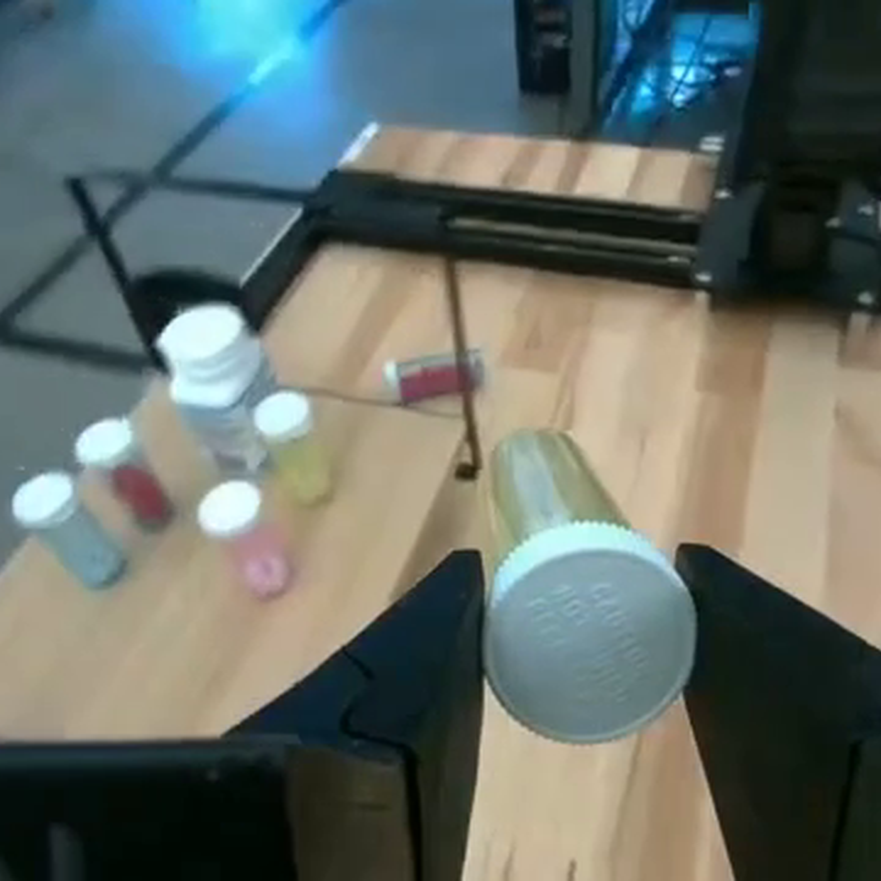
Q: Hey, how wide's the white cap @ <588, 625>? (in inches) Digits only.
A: 1
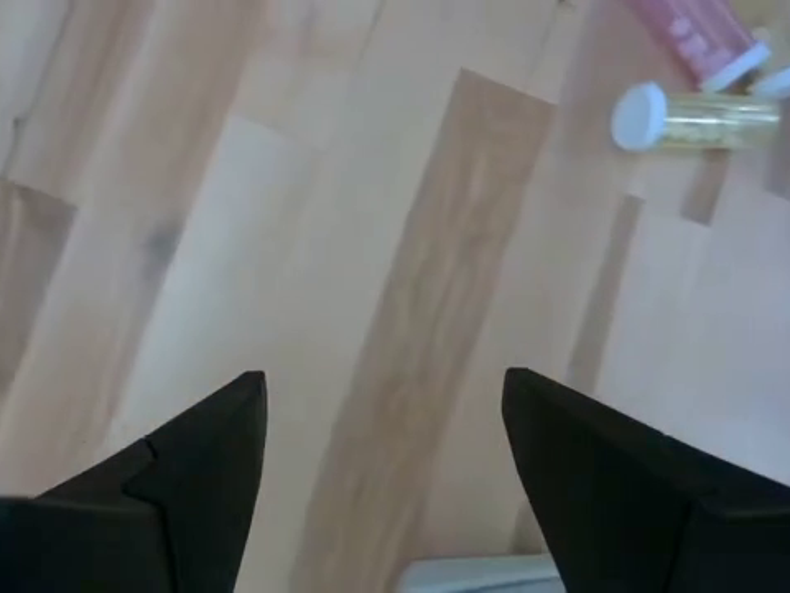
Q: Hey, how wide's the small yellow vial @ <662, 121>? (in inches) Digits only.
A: 1
